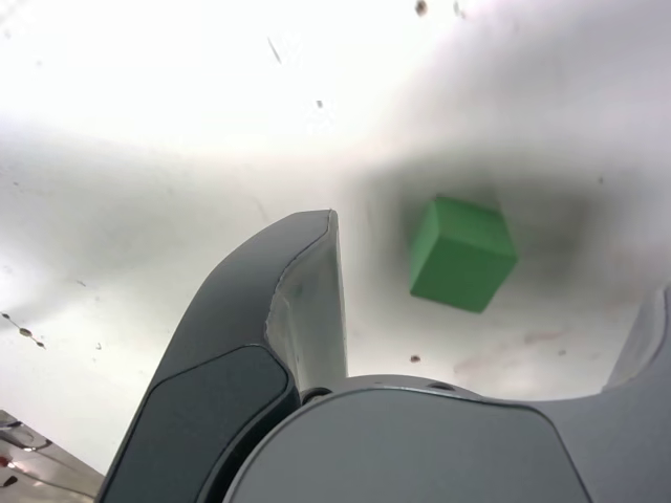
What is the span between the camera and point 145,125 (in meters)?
0.217

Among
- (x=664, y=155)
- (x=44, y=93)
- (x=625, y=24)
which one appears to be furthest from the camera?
(x=44, y=93)

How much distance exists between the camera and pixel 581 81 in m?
0.176

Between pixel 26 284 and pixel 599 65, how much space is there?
1.278ft

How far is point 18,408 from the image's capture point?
44.2cm

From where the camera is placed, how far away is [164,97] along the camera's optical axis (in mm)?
207

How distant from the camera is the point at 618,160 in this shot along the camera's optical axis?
7.64 inches

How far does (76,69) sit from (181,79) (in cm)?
5.6

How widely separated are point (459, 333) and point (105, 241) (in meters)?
0.248

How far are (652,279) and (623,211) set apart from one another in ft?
0.178

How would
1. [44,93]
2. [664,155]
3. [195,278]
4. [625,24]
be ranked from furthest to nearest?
[195,278]
[44,93]
[664,155]
[625,24]

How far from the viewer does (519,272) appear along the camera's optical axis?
0.242 metres

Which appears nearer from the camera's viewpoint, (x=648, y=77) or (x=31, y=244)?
(x=648, y=77)

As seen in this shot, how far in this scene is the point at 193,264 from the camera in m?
0.274

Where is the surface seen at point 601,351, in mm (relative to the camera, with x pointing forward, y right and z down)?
(272, 180, 67)

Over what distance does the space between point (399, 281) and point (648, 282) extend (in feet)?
0.465

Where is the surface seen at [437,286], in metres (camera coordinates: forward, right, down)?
(0.205, 0.053, 0.017)

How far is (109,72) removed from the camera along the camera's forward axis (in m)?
0.203

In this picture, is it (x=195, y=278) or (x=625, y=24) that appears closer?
(x=625, y=24)

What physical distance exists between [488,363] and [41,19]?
33.0 cm

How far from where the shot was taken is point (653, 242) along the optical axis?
0.217 m

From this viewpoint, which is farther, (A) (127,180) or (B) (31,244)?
(B) (31,244)

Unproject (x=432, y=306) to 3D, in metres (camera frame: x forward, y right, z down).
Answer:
(0.267, 0.065, 0.036)
